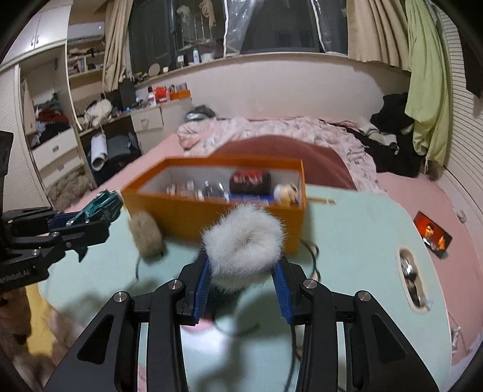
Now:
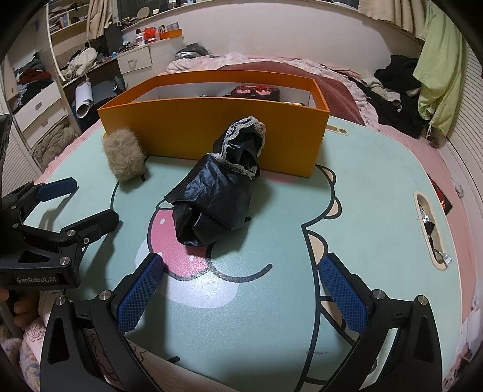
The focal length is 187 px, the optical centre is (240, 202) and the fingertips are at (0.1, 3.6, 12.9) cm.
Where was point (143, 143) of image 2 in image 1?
[160, 225]
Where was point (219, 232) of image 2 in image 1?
[218, 305]
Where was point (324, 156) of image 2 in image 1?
[311, 231]
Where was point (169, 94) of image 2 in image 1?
[179, 176]
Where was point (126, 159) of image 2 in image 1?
[147, 238]
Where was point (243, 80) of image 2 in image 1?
[240, 165]
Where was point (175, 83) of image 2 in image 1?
[183, 165]
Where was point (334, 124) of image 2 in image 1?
[323, 196]
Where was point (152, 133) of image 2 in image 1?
[167, 219]
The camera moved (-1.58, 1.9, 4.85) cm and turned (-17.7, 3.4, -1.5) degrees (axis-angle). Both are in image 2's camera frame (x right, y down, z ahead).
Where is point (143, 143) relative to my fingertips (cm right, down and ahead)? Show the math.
In image 1: (160, 225)
Lens distortion: too large to triangulate
Depth by eye ≈ 17.2 cm
Right of the camera ≈ -10.2 cm
Down from the camera ≈ -6.3 cm
From the fingertips = (right, down, depth) − fingertips = (-10.2, -6.3, 17.2) − (0.1, 3.6, 12.9) = (-10.3, -9.9, 4.3) cm
Is that point where the fingertips would close? no
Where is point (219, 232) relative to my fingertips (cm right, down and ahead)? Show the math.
In image 1: (218, 305)
Lens distortion: too large to triangulate
Depth by eye ≈ 11.0 cm
Right of the camera = (x − centre x) × depth ÷ focal length = (219 − 240) × 11.0 ÷ 187 = -1.2 cm
Down from the camera = (y − centre y) × depth ÷ focal length = (232 − 202) × 11.0 ÷ 187 = 1.8 cm
From the fingertips = (right, down, depth) − fingertips = (-1.2, 1.8, 11.0) − (0.1, 3.6, 12.9) = (-1.3, -1.8, -1.9) cm
Is that point where the fingertips would close? no
